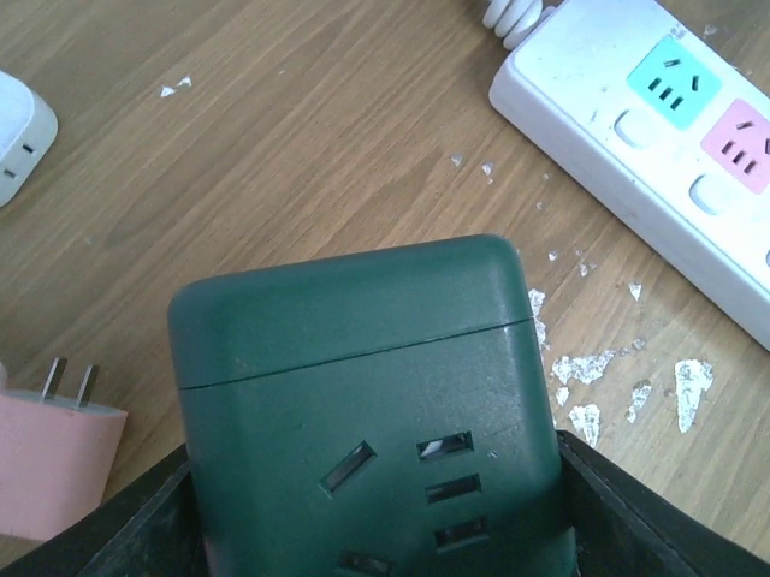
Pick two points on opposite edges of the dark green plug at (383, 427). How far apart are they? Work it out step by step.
Actual span ≈ 5.9 cm
Endpoints: (189, 459), (548, 401)
Apparent span = √((548 − 189)² + (459 − 401)²) = 364 px
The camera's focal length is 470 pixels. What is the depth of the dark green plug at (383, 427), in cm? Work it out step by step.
Distance from the camera = focal length × actual span / apparent span = 470 × 5.9 / 364 = 7.6 cm
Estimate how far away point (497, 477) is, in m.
0.07
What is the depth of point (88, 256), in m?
0.20
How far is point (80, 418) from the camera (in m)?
0.16
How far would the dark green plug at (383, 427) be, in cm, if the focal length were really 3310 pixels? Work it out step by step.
Distance from the camera = focal length × actual span / apparent span = 3310 × 5.9 / 364 = 53.7 cm
